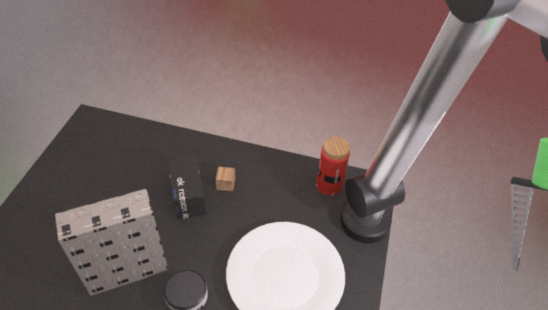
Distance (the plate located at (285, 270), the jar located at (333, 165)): 25.0 cm
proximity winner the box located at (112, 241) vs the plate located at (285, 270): the box
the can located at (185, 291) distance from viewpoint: 95.7 cm
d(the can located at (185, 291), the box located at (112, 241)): 18.2 cm
